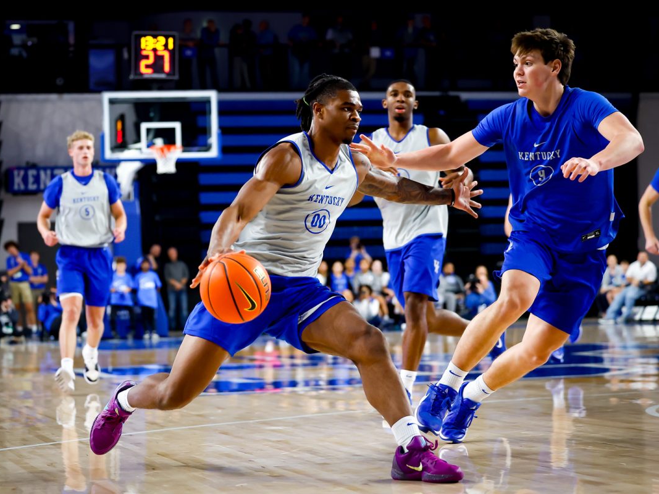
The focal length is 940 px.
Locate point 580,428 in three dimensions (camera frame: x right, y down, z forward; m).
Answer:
(1.40, 1.01, 5.24)

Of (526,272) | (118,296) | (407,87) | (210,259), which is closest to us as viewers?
(210,259)

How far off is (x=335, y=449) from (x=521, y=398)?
2.24 m

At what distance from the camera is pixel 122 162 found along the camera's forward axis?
1734 cm

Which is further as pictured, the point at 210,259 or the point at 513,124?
the point at 513,124

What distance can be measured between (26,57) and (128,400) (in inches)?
616

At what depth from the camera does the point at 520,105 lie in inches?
189

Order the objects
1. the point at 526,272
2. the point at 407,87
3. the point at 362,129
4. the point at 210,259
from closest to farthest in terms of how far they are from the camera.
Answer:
the point at 210,259, the point at 526,272, the point at 407,87, the point at 362,129

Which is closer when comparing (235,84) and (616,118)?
(616,118)

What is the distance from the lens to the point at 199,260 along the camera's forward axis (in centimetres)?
1797

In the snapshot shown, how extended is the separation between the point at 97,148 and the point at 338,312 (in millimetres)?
16431

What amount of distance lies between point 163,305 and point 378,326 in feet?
11.9

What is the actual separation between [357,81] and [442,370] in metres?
11.9

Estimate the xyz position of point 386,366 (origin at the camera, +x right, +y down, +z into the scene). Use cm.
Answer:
(24, 51, 397)

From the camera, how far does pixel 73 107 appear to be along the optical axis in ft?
63.4

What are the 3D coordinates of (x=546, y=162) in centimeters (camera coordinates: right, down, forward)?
(107, -42, 463)

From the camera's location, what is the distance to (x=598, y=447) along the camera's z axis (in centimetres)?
463

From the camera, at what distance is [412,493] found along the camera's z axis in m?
3.72

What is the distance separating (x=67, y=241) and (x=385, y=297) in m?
9.00

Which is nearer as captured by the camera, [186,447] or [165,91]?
[186,447]

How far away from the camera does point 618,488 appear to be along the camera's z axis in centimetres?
370

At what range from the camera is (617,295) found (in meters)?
17.2

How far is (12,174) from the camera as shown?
62.7 feet
